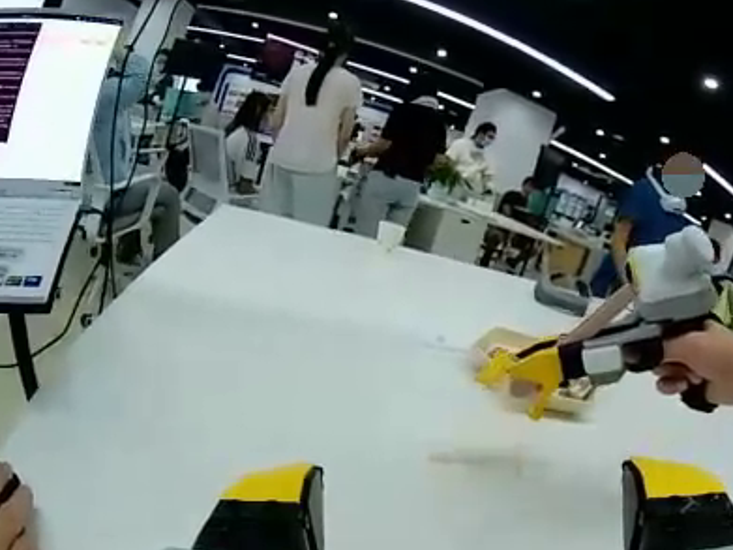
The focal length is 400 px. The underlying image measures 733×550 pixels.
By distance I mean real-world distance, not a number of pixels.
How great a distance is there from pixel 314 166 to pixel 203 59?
2295mm

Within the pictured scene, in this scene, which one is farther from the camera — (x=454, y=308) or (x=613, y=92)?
(x=613, y=92)

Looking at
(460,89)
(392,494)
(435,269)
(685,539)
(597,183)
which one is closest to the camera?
(685,539)

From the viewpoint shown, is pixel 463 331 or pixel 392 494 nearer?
pixel 392 494

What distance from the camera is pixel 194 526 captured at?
8.63 inches

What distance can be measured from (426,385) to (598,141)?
571.5cm

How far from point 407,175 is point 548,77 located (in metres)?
3.73

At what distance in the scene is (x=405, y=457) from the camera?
0.35 m

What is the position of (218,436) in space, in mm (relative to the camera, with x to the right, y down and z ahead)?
(-137, 136, 312)

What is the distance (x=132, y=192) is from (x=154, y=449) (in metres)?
1.56

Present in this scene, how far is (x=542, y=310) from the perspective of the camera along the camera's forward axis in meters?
0.95

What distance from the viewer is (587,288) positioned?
3.343ft

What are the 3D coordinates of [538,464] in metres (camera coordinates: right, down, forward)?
(0.177, 0.208, 0.365)

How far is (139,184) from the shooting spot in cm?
151.3

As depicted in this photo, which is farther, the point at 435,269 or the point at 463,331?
the point at 435,269

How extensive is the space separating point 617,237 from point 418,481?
5.245 ft

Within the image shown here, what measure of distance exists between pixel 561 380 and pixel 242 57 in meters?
7.00

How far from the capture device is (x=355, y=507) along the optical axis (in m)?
0.28

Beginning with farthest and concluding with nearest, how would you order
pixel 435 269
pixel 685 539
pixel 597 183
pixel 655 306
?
pixel 597 183
pixel 435 269
pixel 655 306
pixel 685 539

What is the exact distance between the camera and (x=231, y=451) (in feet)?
0.99

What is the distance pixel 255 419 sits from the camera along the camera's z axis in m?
0.35

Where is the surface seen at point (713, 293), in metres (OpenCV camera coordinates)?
(0.266, 0.014, 0.222)

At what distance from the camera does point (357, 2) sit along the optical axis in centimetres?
423.9
